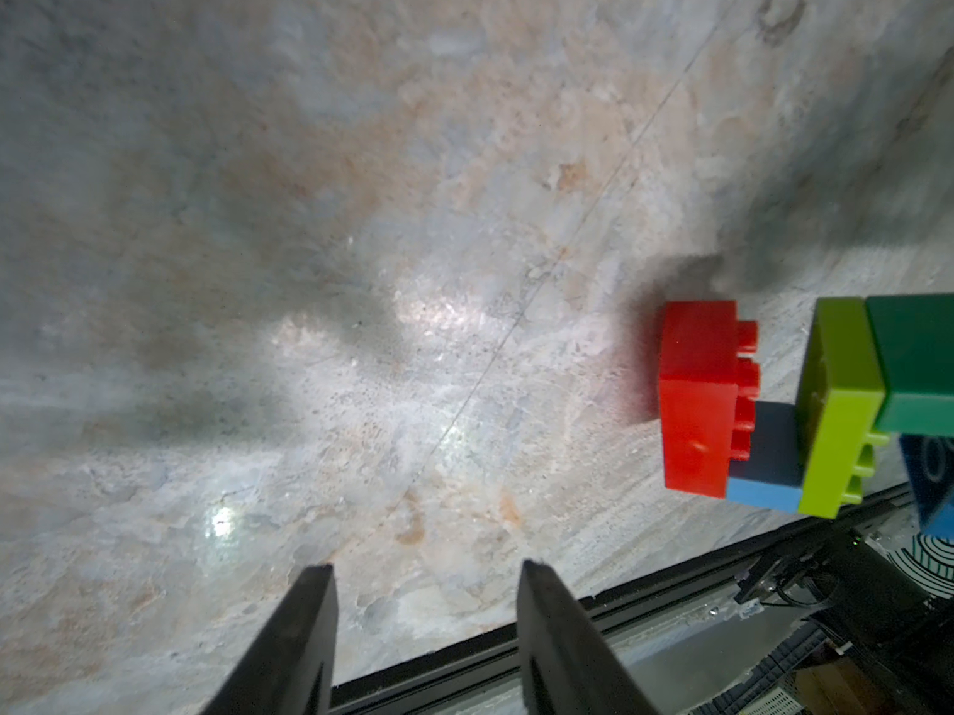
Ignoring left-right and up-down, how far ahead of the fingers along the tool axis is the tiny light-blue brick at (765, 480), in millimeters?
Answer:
46 mm
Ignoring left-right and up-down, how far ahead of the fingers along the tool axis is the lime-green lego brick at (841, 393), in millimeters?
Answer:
34 mm
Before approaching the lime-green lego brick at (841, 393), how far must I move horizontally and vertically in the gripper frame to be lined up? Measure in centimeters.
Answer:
right 11.3 cm / up 2.5 cm
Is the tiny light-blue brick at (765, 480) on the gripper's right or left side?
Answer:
right
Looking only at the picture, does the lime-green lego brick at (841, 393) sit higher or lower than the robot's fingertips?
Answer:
higher
